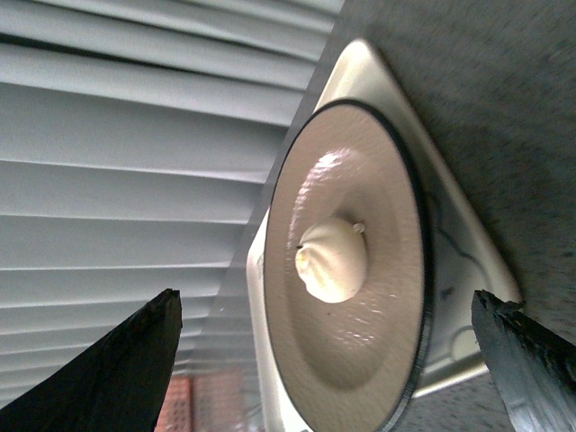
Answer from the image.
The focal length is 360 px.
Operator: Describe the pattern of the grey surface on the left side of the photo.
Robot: It has a series of parallel ridges, like horizontal slats or siding, running at a slant across the view.
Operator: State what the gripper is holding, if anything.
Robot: Nothing; the gripper is empty.
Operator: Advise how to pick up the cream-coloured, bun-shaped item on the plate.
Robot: Grip it gently from its sides with light pressure, as it looks like it could be soft and easily squashed.
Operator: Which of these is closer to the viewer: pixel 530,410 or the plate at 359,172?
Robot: pixel 530,410
